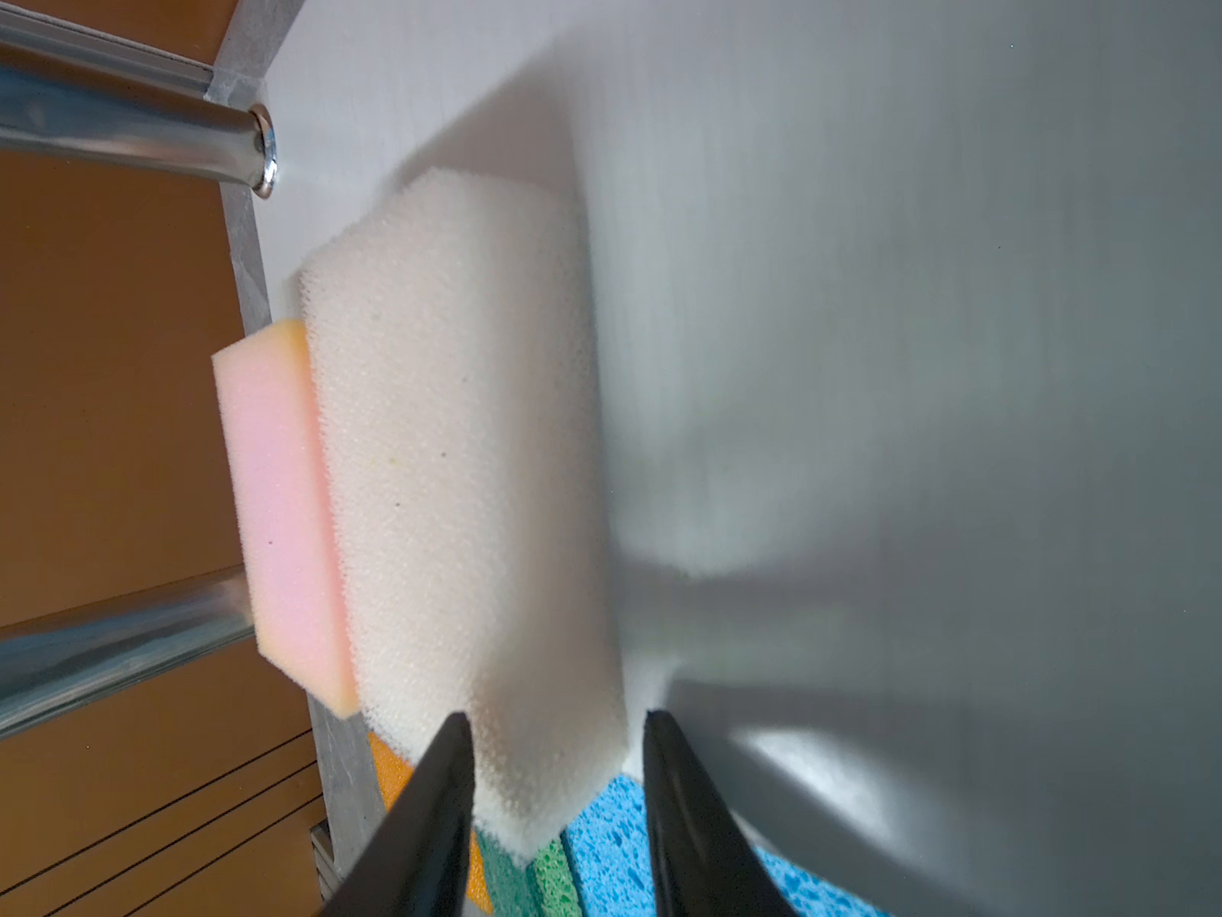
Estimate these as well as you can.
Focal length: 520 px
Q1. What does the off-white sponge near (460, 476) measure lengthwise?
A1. That's around 4.4 in.

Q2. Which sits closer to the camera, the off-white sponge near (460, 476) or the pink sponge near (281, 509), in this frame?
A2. It's the off-white sponge.

